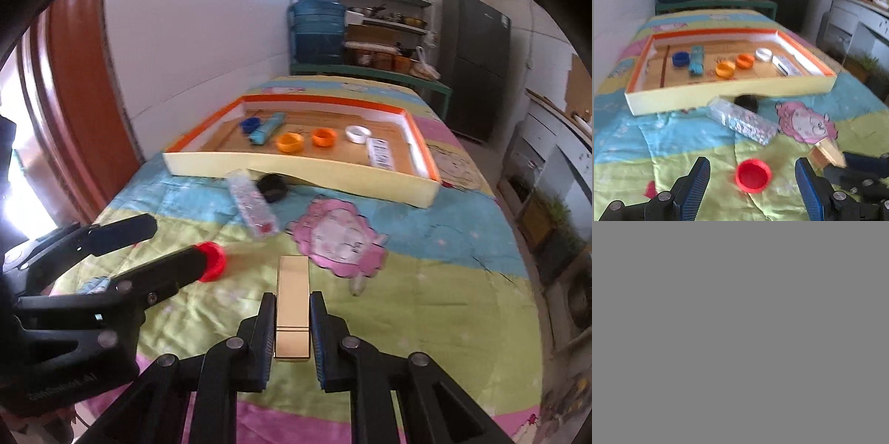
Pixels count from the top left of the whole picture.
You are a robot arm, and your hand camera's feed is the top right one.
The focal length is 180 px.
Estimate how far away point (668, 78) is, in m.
0.249
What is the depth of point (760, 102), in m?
0.237
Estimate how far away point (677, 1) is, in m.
0.872
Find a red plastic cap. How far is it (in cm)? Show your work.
Location: (753, 175)
Endpoints: (736, 168), (768, 184)
Size in pixels = √((768 − 736)² + (184 − 168)²) = 36 px
Real size ≈ 3.1 cm
Distance from the camera = focal length × real size ÷ size in pixels = 180 × 3.1 ÷ 36 = 15.5 cm
